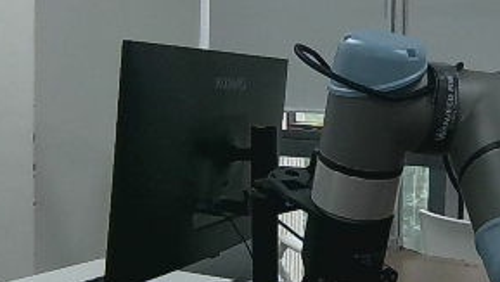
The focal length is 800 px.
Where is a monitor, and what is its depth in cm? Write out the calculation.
Location: (194, 106)
Edge pixels: (188, 269), (205, 48)
Size in pixels = √((205 - 188)² + (269 - 48)²) = 222 px
Real size ≈ 31.7 cm
Distance from the camera = focal length · real size / size in pixels = 800 · 31.7 / 222 = 114.2 cm
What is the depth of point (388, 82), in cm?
60.7
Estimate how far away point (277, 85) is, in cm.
140.9
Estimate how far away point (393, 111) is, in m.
0.615
